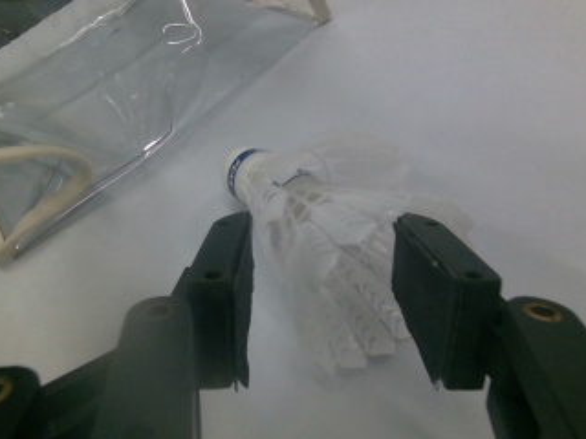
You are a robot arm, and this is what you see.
Query: Compare the depth of the spot at [341, 421] and the spot at [455, 136]; which is closer to the camera? Return JSON.
Result: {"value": "spot at [341, 421]"}
Query: What's the depth of the spot at [281, 264] in this frame, in metres? Return JSON.
Result: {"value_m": 0.12}
Query: Find the distance between the spot at [341, 59] and the camera. Use metres. Return JSON.
Result: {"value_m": 0.24}
Query: Is the spot at [202, 66] nearer the camera than the spot at [513, 244], or is it the reverse? Return JSON.
Result: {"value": "spot at [513, 244]"}
Query: For this image, determine the depth of the spot at [257, 416]. Use metres. Return JSON.
Result: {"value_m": 0.14}
